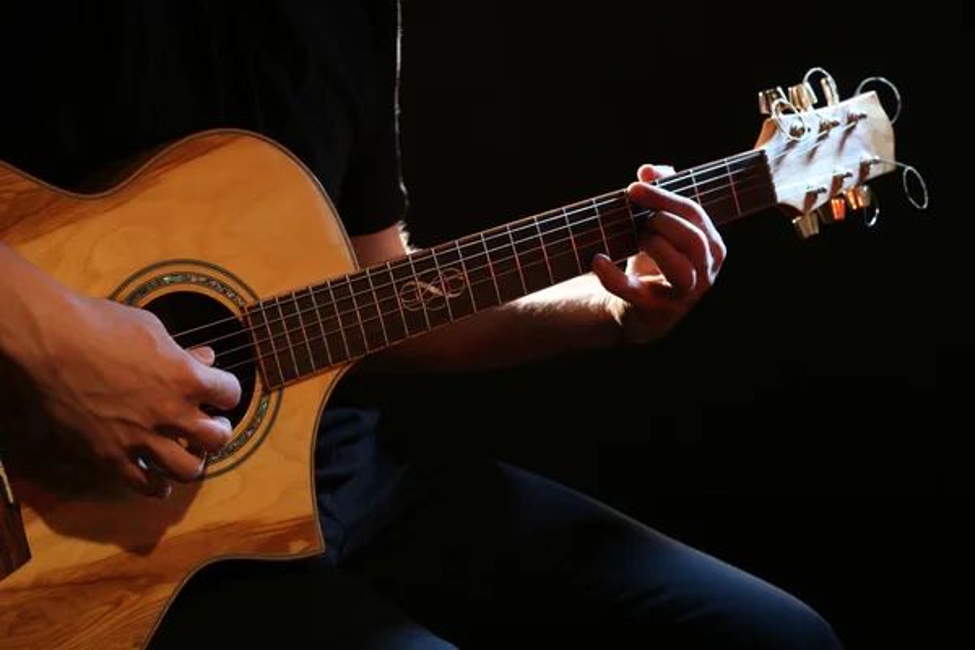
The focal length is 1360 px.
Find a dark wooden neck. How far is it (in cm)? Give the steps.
Pixel: (476, 272)
Endpoints: (257, 350), (769, 174)
Apparent size = √((769 − 257)² + (350 − 174)²) = 541 px
True size ≈ 45.2 cm
Distance = focal length × true size / apparent size = 1360 × 45.2 / 541 = 113.6 cm
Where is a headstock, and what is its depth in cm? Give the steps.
Pixel: (824, 151)
Endpoints: (818, 69), (827, 223)
Apparent size = √((827 − 818)² + (223 − 69)²) = 154 px
True size ≈ 13.9 cm
Distance = focal length × true size / apparent size = 1360 × 13.9 / 154 = 122.8 cm
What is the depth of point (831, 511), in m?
1.634
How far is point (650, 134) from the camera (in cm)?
158.2
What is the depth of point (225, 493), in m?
1.074
